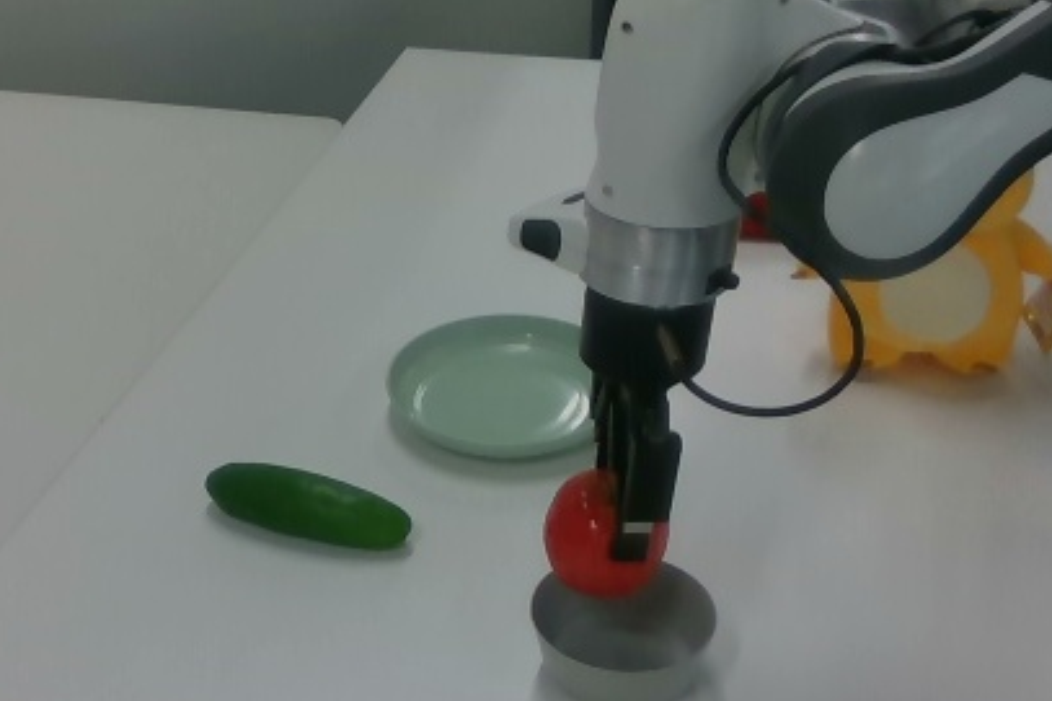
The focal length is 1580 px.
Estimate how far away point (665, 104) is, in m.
0.815
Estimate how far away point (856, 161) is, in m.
0.738
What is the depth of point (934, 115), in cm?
73.1
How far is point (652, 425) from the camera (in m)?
0.910
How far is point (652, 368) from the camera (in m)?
0.902
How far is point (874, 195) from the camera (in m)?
0.740
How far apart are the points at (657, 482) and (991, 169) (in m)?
0.253
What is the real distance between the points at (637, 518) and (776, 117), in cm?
24.6
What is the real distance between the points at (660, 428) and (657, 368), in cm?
3.4
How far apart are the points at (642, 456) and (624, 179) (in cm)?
15.7
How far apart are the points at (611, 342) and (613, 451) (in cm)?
7.1
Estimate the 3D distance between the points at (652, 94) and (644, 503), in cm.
24.3
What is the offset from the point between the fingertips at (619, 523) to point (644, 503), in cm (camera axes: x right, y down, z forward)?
0.1, -1.4, -7.6
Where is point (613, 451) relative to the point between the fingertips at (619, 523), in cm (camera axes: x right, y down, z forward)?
-1.6, -4.5, -6.6
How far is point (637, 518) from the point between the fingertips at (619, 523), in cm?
8.2
